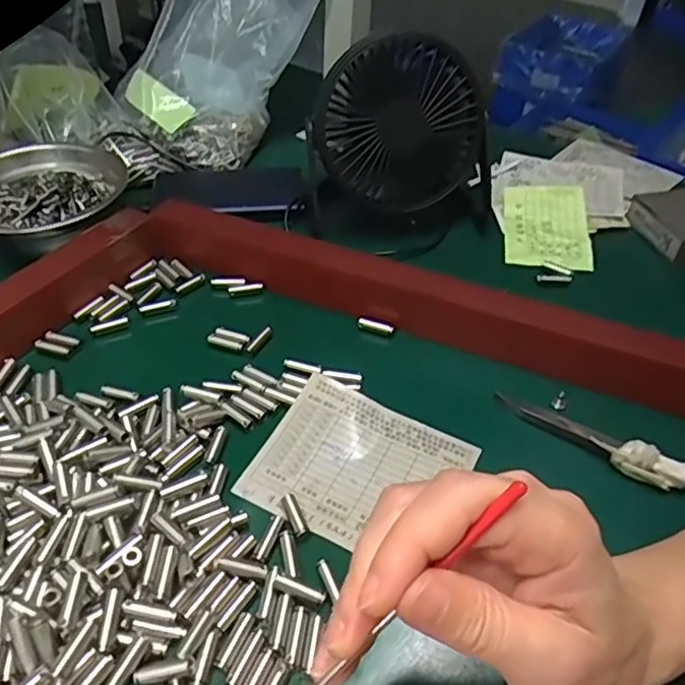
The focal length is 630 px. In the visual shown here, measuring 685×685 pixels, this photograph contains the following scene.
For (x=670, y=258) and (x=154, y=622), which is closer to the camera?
(x=154, y=622)

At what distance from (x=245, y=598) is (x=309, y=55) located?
0.468m

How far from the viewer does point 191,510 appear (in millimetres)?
312

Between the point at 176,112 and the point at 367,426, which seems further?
the point at 176,112

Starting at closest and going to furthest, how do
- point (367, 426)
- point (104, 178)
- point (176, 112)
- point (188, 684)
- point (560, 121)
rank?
1. point (188, 684)
2. point (367, 426)
3. point (104, 178)
4. point (176, 112)
5. point (560, 121)

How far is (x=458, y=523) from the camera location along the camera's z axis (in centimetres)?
16.6

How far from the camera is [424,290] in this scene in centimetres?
39.8

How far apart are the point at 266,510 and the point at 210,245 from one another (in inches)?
8.43

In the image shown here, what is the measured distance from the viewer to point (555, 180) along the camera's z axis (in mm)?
567

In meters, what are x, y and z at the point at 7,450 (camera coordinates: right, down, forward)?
(-0.180, 0.058, 0.336)

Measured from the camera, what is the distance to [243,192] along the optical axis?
56.7cm

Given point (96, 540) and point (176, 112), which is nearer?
point (96, 540)

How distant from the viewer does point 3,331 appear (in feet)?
1.287

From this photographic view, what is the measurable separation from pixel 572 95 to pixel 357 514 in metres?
1.839

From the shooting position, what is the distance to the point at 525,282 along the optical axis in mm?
468

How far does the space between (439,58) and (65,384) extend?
1.101 feet

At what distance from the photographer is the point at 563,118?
5.052 feet

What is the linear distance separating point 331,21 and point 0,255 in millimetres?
333

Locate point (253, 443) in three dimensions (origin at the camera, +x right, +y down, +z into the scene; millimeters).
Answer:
(-51, 58, 357)

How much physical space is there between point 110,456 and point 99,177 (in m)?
0.265

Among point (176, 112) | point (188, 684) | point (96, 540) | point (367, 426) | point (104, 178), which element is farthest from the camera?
point (176, 112)

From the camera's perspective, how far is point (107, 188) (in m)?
0.499

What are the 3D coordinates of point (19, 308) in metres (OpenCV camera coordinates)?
(-0.205, -0.022, 0.398)
